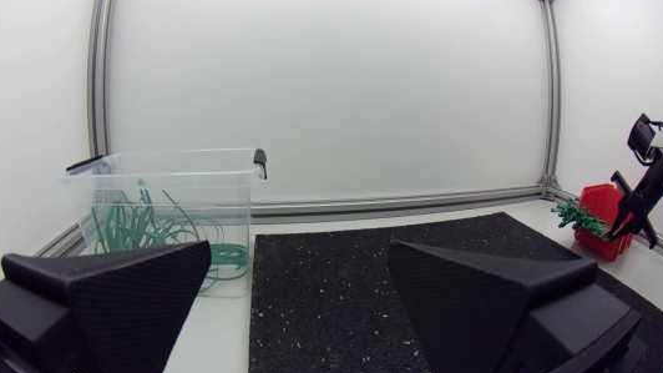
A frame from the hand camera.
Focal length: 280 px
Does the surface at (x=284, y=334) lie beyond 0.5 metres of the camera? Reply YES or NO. NO
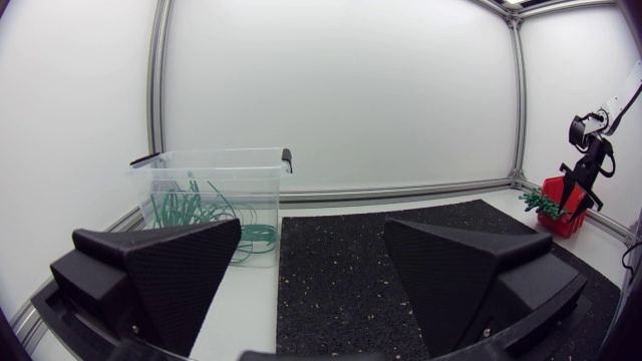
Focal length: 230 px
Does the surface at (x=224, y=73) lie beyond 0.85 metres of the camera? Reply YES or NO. NO
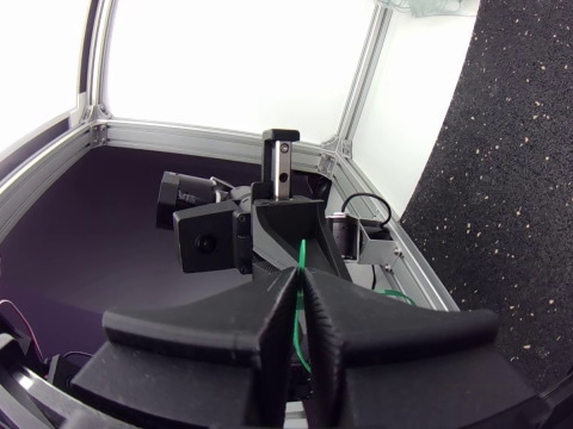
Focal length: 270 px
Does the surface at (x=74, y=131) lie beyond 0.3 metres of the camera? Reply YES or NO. YES
